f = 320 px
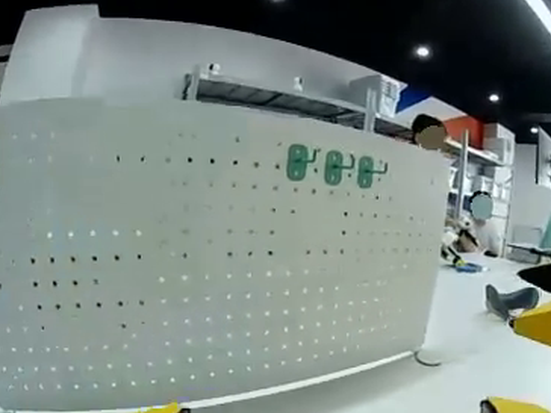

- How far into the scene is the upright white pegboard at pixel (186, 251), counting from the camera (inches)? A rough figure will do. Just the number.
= 13
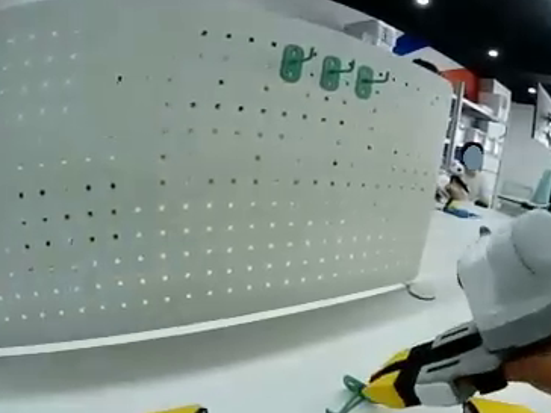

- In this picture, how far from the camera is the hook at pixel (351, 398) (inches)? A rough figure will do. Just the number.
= 10
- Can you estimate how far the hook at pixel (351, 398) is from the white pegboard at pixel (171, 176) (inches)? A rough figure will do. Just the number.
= 11
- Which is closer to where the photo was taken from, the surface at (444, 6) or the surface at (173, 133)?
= surface at (173, 133)
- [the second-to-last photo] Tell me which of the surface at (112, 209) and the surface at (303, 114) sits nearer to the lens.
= surface at (112, 209)
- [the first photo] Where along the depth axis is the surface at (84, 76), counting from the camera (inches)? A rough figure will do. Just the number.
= 87
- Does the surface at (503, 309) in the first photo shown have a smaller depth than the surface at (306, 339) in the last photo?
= No.
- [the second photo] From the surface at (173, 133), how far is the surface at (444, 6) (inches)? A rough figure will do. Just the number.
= 150
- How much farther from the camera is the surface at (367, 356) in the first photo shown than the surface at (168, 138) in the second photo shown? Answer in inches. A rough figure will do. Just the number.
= 6
